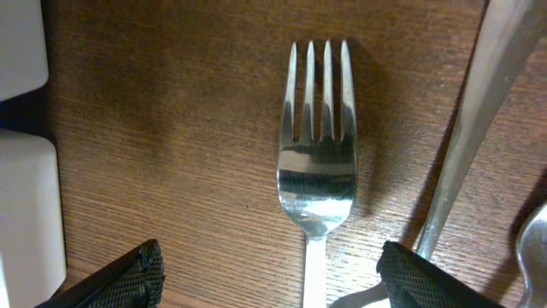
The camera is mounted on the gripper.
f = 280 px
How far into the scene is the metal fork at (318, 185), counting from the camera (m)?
0.093m.
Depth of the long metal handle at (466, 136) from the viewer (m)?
0.096m.
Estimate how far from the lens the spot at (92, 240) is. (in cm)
14.1cm.
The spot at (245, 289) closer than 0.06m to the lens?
No.
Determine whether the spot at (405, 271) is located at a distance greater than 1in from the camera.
Yes.
